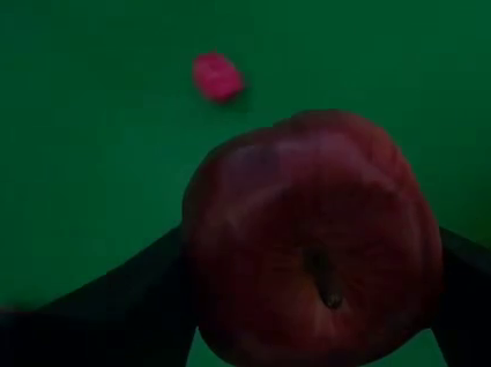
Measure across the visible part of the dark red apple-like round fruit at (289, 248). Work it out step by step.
True span ~ 5.4 cm
Edge pixels: (190, 269), (434, 220)
Span in the image = sqrt((434 - 190)**2 + (269 - 220)**2) = 249 px
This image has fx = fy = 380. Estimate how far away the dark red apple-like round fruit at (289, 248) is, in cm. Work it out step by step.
Distance from the camera = focal length * true span / span in the image = 380 * 5.4 / 249 = 8.2 cm
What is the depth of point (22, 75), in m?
0.274
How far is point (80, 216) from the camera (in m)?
0.257
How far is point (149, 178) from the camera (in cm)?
25.4
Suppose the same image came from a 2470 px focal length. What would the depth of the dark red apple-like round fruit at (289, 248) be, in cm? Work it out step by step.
Distance from the camera = focal length * true span / span in the image = 2470 * 5.4 / 249 = 53.6 cm
